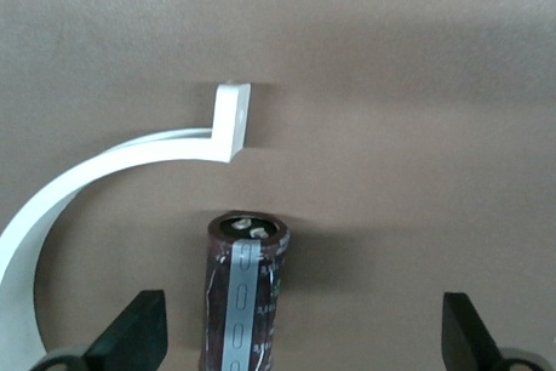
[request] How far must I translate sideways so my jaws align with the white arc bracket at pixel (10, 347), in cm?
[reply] left: 11.4
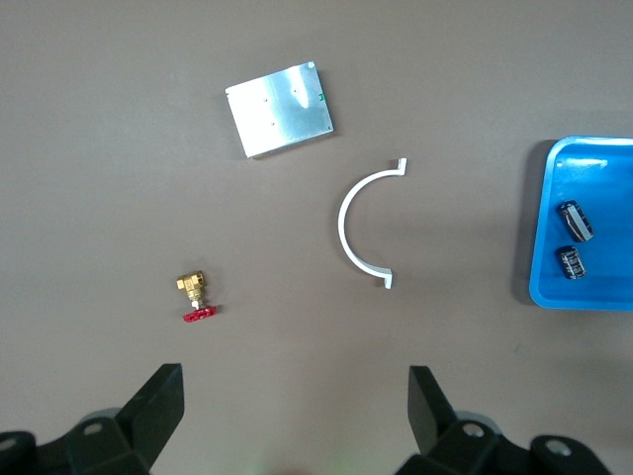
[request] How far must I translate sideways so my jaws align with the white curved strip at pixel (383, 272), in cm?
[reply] right: 10.8
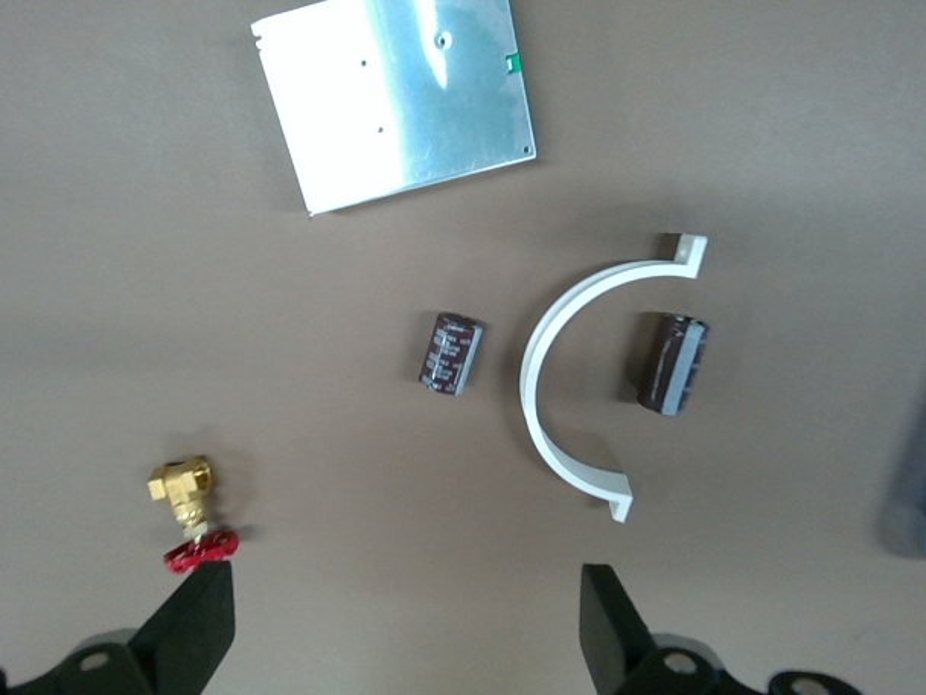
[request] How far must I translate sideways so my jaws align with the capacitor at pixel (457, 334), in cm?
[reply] right: 1.9
